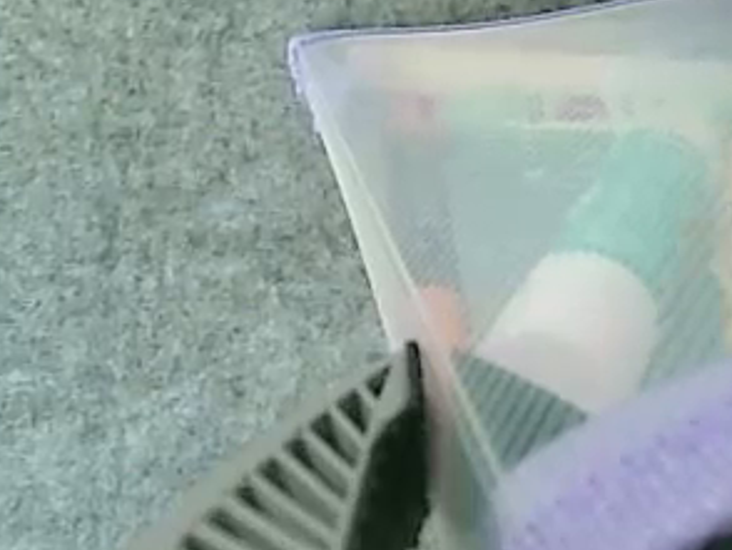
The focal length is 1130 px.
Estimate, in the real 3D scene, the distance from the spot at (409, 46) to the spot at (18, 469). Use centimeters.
13.2 centimetres
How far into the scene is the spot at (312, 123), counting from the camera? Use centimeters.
26.3 centimetres
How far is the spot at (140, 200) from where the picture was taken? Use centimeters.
26.7 centimetres
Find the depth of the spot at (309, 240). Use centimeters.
26.6 centimetres
